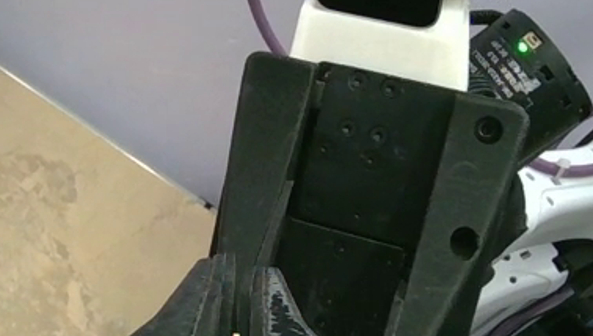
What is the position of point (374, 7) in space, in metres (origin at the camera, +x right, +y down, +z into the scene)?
(0.024, -0.050, 0.212)

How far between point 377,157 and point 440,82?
0.033 metres

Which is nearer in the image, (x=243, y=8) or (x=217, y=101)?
(x=243, y=8)

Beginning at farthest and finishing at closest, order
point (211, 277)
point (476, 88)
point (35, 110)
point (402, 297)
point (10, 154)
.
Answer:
point (35, 110)
point (10, 154)
point (476, 88)
point (402, 297)
point (211, 277)

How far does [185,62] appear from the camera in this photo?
749 millimetres

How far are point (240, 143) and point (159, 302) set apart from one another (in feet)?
1.655

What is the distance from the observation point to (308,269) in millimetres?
188

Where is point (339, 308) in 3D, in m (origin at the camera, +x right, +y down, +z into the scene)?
(0.012, 0.038, 0.184)

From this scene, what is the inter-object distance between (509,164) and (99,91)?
68.4 centimetres

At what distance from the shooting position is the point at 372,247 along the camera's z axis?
0.186m

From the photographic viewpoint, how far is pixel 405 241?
18.5 cm

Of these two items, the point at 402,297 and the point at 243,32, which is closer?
the point at 402,297

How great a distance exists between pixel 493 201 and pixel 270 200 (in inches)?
2.34

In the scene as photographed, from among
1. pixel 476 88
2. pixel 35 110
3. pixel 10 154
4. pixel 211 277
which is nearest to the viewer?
pixel 211 277

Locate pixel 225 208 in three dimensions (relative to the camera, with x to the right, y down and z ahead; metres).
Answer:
(-0.020, 0.011, 0.184)

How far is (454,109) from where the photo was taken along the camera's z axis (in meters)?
0.190

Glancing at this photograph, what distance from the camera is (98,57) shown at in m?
0.770

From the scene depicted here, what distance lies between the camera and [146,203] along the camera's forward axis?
74.4cm

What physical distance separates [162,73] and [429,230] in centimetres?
62.7

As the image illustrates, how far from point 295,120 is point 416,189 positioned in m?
0.039

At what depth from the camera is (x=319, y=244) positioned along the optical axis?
18.8cm

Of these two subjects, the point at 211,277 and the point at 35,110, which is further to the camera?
the point at 35,110

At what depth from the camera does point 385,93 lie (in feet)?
0.643
